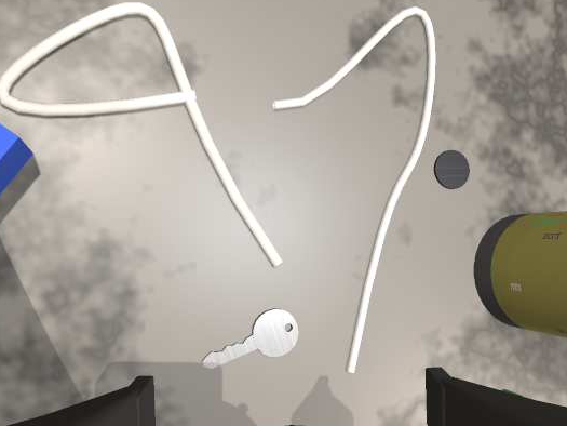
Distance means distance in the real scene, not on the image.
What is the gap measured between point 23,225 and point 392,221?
0.179 metres

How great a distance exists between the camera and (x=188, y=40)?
10.88 inches

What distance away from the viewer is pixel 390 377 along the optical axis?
0.980 feet

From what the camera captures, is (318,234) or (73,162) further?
(318,234)

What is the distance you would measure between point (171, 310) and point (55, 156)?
8.7cm

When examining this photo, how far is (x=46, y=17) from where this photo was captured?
258 millimetres

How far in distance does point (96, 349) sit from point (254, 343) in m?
0.072

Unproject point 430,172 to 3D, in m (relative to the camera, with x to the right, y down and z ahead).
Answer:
(0.079, -0.022, 0.311)

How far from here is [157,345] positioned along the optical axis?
0.872 ft

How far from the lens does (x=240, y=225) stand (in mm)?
280

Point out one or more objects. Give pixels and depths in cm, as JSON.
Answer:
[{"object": "coin", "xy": [451, 169], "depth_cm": 31.3}, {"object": "key", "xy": [260, 338], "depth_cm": 27.7}]

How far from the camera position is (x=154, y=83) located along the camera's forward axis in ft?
0.889

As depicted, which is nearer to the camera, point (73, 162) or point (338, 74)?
point (73, 162)

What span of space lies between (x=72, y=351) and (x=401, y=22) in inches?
9.18

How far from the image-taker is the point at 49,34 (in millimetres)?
258

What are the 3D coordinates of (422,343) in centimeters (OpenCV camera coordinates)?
(7.4, 6.9, 30.5)

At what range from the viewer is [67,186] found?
0.258m
